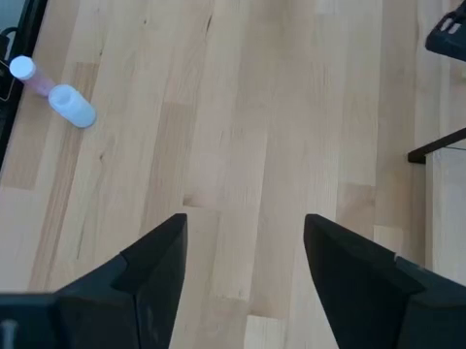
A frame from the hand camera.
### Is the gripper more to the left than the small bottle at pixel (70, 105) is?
No

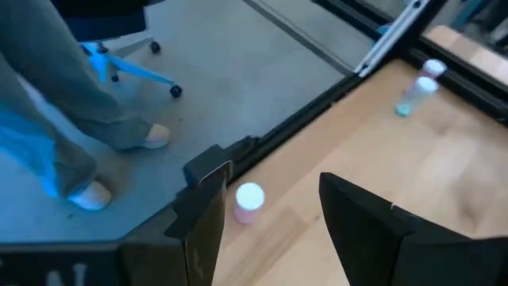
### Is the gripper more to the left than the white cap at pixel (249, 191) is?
No

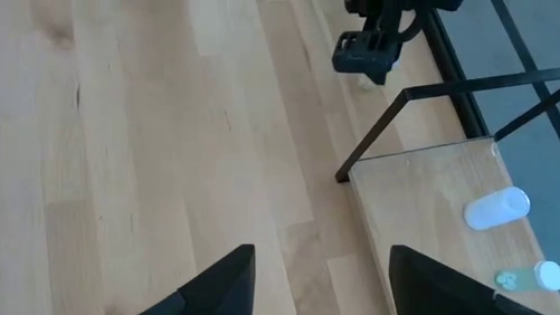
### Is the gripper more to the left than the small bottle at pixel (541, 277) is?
Yes

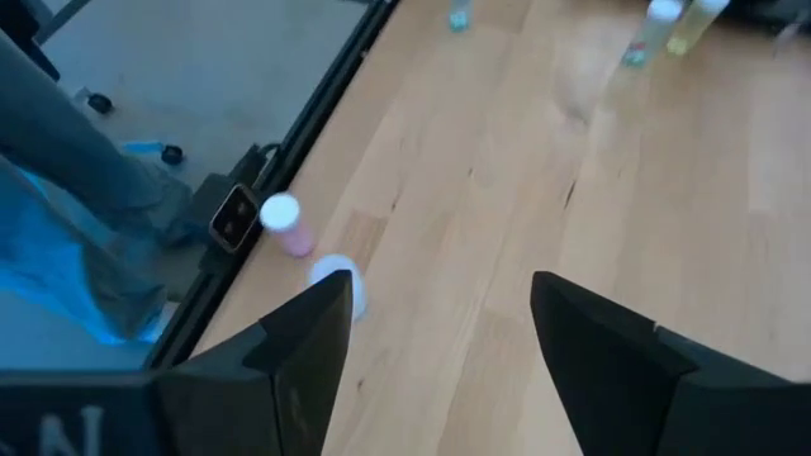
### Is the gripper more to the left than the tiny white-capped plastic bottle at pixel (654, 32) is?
Yes

